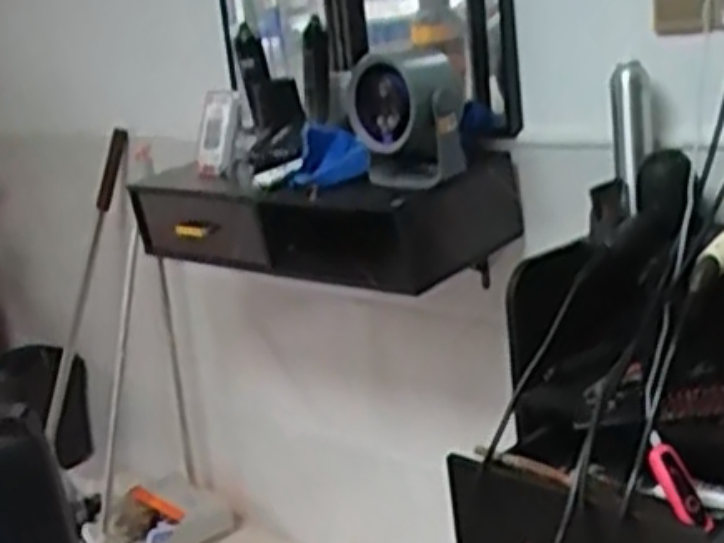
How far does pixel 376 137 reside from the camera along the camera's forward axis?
1429 mm

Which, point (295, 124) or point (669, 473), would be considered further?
point (295, 124)

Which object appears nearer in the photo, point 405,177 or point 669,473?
point 669,473

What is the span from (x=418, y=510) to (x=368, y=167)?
1.068 meters

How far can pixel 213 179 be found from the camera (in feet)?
5.921

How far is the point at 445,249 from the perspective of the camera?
1.414 m

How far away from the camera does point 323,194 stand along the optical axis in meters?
1.500

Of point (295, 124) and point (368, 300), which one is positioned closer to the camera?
point (295, 124)

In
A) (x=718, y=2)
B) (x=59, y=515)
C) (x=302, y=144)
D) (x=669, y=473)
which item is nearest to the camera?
(x=669, y=473)

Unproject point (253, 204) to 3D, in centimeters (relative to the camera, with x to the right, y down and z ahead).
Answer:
(-16.4, -10.2, 153.6)

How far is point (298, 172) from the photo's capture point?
1553 millimetres

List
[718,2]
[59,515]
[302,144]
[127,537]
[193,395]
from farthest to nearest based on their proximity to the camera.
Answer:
[193,395]
[127,537]
[302,144]
[59,515]
[718,2]

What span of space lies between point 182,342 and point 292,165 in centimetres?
88.8

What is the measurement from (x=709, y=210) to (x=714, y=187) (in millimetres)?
31

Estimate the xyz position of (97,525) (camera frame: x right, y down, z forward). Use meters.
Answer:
(-0.564, 0.541, 2.169)

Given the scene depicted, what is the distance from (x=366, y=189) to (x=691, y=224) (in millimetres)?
504

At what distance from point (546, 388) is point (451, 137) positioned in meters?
0.376

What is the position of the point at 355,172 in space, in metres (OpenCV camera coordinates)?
(-0.010, -0.147, 1.498)

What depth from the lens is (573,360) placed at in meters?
1.265

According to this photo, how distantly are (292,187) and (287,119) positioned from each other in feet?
0.639

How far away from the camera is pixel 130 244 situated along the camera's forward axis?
7.576ft

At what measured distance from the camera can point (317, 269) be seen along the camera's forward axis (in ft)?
5.336

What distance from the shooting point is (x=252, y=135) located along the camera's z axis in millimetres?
1816
